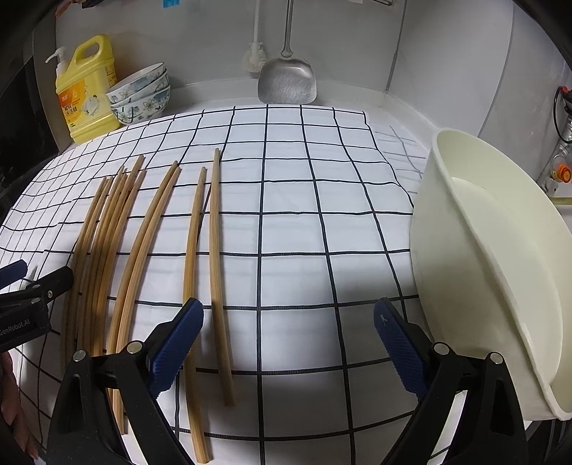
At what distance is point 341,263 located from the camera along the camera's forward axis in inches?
5.87

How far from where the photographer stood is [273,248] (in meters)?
0.155

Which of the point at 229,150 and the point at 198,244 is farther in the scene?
the point at 229,150

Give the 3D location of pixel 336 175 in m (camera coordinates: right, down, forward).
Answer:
(0.049, -0.057, 0.210)

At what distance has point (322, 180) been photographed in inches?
8.03

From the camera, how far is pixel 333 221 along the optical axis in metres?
0.173

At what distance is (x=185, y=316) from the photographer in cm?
8.8

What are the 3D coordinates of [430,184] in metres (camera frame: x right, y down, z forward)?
(0.089, -0.031, 0.115)

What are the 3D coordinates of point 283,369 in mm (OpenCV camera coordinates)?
(-1, 74, 104)

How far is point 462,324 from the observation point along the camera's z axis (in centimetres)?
7.7

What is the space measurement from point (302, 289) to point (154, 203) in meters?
0.147

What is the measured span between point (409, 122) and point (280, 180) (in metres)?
0.306

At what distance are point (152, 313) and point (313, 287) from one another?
10.7 cm

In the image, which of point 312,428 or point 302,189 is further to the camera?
point 302,189

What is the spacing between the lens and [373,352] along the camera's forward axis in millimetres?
110

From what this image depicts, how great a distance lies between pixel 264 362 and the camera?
0.348ft

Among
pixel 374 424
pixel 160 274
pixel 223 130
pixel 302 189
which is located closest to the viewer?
pixel 374 424

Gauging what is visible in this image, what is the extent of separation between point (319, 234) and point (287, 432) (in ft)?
0.442

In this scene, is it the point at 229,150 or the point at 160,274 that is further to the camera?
the point at 229,150

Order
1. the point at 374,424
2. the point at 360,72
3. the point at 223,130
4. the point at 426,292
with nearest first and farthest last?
the point at 374,424 < the point at 426,292 < the point at 223,130 < the point at 360,72

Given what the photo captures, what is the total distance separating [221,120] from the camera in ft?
0.884

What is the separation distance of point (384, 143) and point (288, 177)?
159 mm

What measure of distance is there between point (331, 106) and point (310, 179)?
0.840ft
